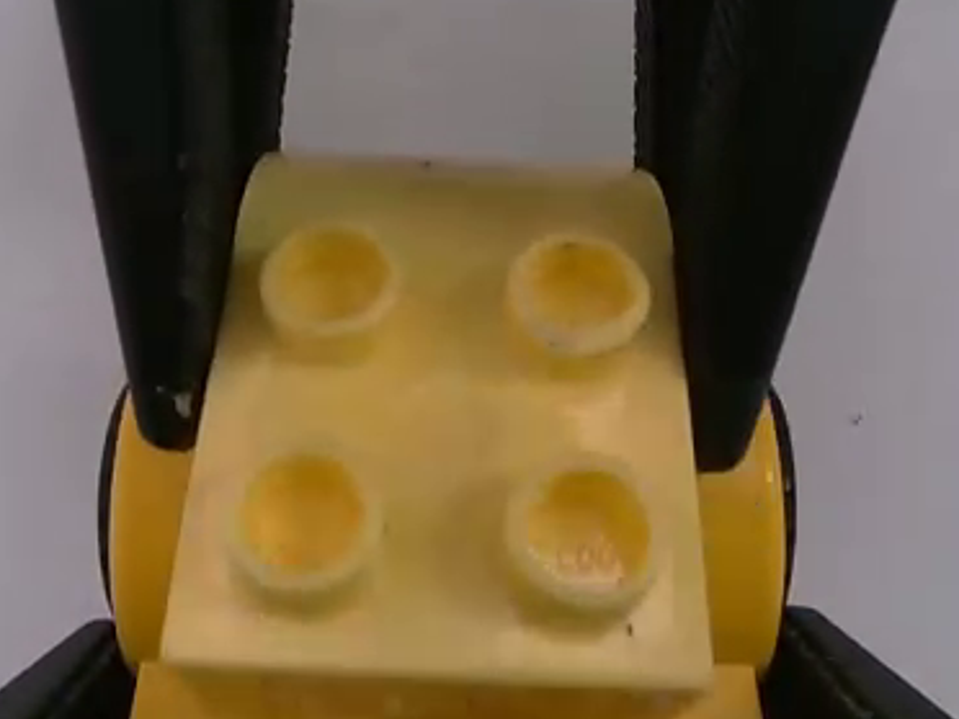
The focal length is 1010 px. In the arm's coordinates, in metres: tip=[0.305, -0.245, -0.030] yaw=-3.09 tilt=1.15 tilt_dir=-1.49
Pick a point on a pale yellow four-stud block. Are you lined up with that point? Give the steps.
Pale yellow four-stud block: at (442, 426)
Spot straight below the gripper: (452, 671)
Gap right in the image: about 0.001 m
Gap up in the image: about 0.005 m
Image right, in the arm's axes = (cos(yaw), sin(yaw)) = (cos(-3.09), sin(-3.09)) = (-0.999, -0.052)
Image up, in the arm's axes = (-sin(yaw), cos(yaw)) = (0.052, -0.999)
Move = gap right * image right + gap up * image up = 0.001 * (-0.999, -0.052) + 0.005 * (0.052, -0.999) = (-0.001, -0.005) m
New position = tip + move = (0.305, -0.245) + (-0.001, -0.005) = (0.304, -0.250) m
Distance to move = sqrt((-0.001)^2 + (-0.005)^2) = 0.005 m
Lined up (within 0.02 m)? 0.005 < 0.02, so yes
